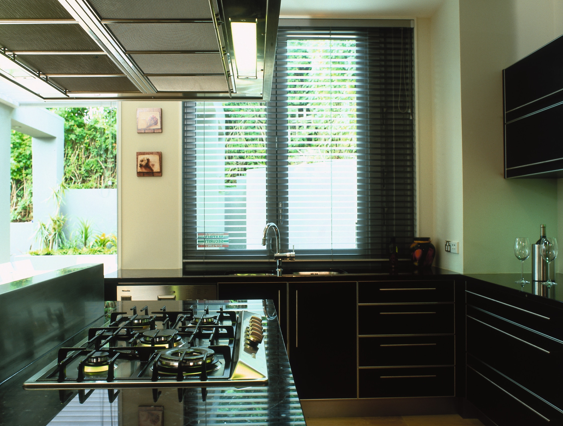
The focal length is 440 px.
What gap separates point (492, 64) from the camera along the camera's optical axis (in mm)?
3158

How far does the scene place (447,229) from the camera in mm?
3377

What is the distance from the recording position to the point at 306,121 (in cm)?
359

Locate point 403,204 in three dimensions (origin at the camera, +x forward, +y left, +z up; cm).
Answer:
(364, -101, 7)

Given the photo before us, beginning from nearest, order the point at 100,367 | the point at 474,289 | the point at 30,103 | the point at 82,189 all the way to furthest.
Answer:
the point at 100,367, the point at 474,289, the point at 30,103, the point at 82,189

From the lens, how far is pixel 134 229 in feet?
11.5

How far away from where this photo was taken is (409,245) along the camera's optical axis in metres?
3.63

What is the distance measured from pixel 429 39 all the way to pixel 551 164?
64.3 inches

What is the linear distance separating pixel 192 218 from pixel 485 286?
2179mm

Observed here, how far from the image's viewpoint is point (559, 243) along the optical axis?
3.14 m

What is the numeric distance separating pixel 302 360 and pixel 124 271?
1.50 meters

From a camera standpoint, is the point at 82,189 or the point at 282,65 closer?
the point at 282,65

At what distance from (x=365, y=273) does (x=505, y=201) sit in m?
1.12

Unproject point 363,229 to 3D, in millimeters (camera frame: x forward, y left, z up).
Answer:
(3607, -673, -137)

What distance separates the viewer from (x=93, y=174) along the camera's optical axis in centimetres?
773

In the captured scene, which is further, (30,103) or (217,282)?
(30,103)

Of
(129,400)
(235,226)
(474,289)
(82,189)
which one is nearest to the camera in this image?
(129,400)

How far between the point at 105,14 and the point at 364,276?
7.62ft

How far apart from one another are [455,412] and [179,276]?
7.08 ft

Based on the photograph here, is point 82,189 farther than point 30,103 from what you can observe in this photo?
Yes

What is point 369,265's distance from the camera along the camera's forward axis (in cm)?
358

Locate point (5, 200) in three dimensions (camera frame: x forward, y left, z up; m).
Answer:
(5.30, 3.35, 0.15)

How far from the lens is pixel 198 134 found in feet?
11.6
